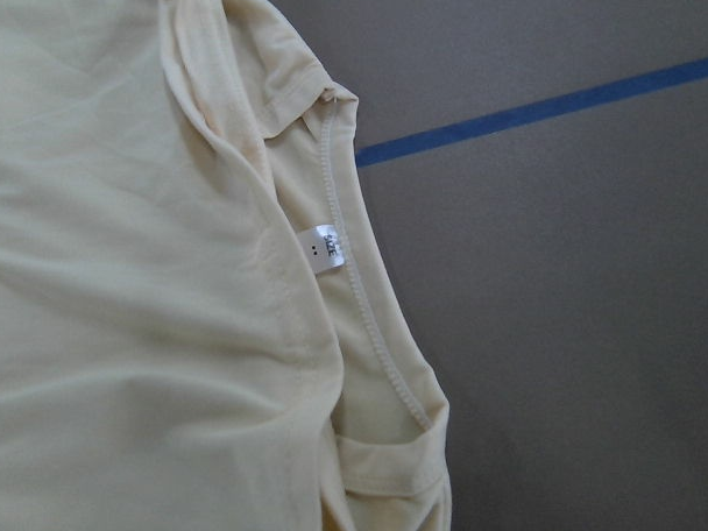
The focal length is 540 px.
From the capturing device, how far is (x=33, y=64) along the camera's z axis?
29.0cm

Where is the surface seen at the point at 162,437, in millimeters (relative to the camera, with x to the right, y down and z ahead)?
(-77, 69, 218)

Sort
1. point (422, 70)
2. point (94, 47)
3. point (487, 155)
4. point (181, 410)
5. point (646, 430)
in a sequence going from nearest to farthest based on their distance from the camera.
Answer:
point (646, 430)
point (181, 410)
point (487, 155)
point (422, 70)
point (94, 47)

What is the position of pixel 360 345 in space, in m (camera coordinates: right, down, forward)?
(0.003, 0.032, 0.217)

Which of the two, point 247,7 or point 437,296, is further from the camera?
point 247,7

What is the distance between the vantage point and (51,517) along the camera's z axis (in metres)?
0.212

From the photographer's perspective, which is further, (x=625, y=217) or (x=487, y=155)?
(x=487, y=155)

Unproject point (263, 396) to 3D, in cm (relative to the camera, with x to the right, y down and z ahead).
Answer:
(-3.6, 5.2, 21.5)

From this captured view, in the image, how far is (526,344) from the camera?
0.209 metres

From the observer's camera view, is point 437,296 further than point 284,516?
Yes

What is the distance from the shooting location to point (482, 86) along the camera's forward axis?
0.836 feet

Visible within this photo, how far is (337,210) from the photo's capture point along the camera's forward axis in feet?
0.789

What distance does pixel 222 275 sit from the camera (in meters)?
0.230

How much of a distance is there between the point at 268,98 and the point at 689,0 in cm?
20.8

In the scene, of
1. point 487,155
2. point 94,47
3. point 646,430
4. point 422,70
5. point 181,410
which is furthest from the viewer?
point 94,47

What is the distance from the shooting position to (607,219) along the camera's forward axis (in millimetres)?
221

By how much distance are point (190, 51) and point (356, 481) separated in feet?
0.706

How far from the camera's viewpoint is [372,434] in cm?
20.5

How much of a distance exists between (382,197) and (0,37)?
0.240 metres

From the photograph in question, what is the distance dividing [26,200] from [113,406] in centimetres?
11.2

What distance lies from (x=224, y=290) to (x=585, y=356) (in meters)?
0.146

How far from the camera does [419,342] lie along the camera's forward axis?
0.217 metres

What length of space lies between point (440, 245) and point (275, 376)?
3.46 inches
